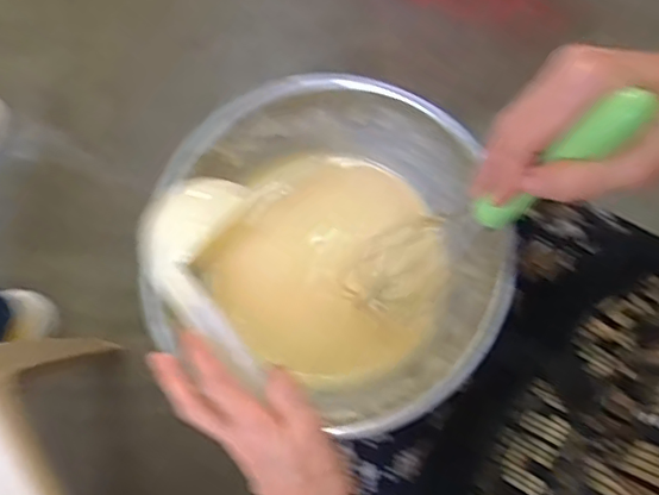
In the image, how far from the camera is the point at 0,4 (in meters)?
1.215

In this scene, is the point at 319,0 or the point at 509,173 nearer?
the point at 509,173

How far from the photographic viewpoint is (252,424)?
0.412 meters

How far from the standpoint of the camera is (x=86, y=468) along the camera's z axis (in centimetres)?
95.8

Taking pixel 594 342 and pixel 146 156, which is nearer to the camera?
pixel 594 342

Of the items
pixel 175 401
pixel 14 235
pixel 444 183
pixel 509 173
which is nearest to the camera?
pixel 509 173

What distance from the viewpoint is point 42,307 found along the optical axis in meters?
1.022

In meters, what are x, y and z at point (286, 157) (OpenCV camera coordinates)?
(-0.035, -0.073, 0.542)

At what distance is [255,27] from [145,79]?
211 millimetres

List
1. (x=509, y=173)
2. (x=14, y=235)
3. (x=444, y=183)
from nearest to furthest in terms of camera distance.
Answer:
1. (x=509, y=173)
2. (x=444, y=183)
3. (x=14, y=235)

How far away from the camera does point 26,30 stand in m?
1.187

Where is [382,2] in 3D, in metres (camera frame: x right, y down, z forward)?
(0.092, -0.426, 1.145)

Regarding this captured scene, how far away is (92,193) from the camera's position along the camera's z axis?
1129mm

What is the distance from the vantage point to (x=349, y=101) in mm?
508

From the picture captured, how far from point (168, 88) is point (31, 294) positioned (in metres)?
0.408

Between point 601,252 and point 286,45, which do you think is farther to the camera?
point 286,45

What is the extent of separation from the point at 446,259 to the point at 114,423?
676 millimetres

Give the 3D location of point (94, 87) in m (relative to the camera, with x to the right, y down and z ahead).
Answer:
(-0.409, -0.279, 1.156)

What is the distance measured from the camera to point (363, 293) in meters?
0.516

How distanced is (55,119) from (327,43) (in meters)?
0.488

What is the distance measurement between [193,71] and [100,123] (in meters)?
0.183

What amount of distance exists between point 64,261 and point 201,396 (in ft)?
2.463

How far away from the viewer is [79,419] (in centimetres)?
97.4
